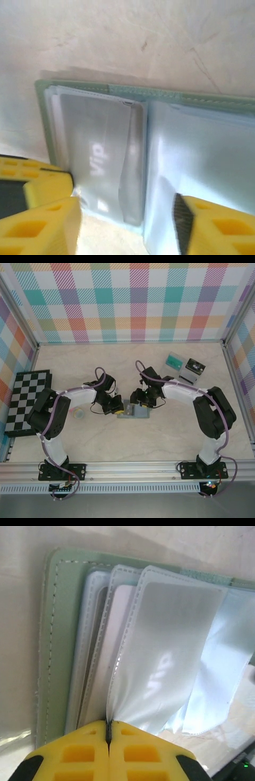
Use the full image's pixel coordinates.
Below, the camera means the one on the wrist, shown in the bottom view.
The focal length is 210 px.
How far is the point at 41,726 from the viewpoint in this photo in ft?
0.265

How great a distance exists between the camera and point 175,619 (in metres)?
0.092

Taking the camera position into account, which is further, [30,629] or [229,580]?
[229,580]

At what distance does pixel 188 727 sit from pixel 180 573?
115 mm

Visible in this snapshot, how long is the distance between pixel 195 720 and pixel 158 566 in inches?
4.63

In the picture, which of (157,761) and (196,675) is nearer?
(157,761)

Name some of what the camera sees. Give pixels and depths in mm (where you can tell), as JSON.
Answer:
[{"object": "clear sleeve", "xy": [124, 704]}, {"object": "grey VIP card", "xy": [174, 643], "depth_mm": 99}]

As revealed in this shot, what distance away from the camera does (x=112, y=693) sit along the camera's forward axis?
8.8 cm

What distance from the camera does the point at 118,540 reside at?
0.070 m

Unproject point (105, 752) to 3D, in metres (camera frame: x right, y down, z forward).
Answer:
(-0.007, 0.031, 0.064)

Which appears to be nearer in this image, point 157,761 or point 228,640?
point 157,761

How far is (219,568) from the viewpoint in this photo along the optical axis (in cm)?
11.2

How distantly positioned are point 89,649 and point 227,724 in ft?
0.824

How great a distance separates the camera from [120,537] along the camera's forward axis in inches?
2.74

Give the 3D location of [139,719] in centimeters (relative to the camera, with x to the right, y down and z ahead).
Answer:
(0.6, 3.4, 10.8)

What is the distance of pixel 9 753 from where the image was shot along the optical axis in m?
0.079

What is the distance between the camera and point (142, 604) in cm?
7.9
